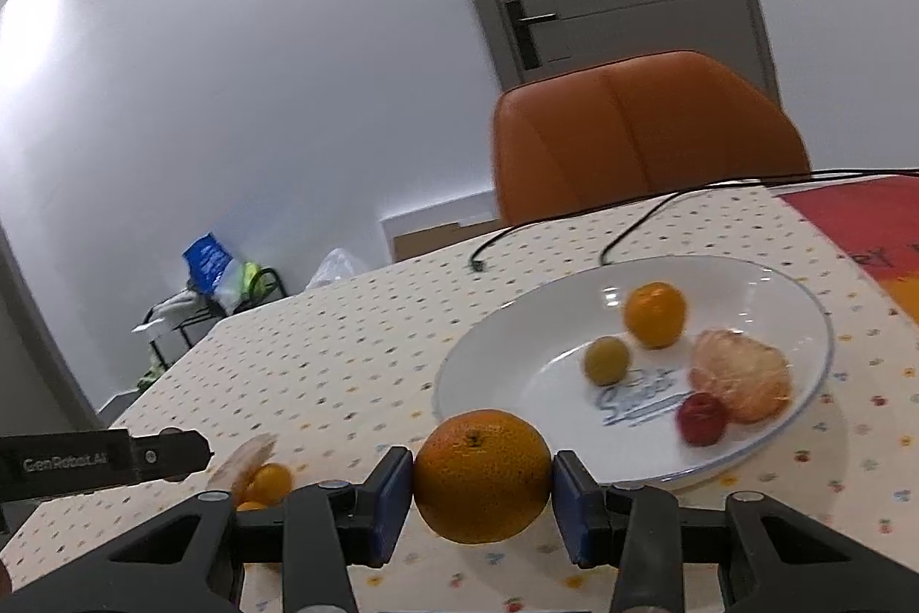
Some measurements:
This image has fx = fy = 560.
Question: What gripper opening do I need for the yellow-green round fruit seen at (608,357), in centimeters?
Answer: 2.5 centimeters.

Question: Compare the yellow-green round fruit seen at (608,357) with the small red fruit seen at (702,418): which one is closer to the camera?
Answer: The small red fruit.

